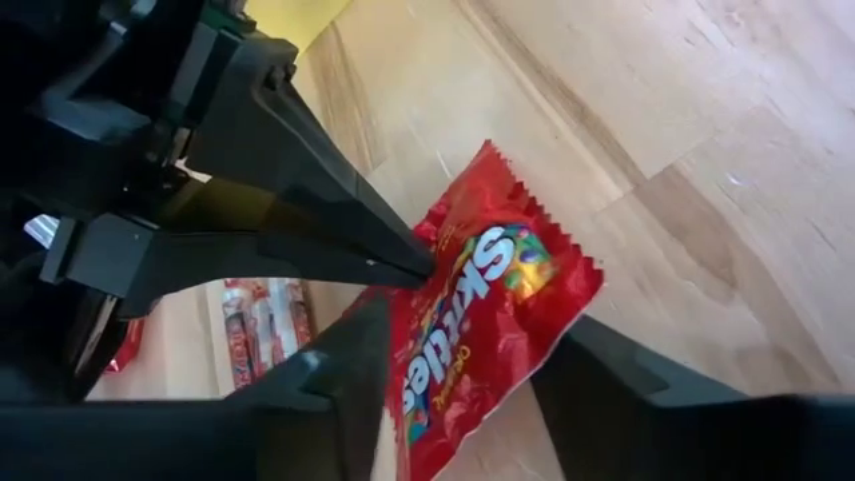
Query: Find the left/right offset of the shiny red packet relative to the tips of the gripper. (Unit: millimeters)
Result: right by 4
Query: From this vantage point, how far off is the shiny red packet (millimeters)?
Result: 112
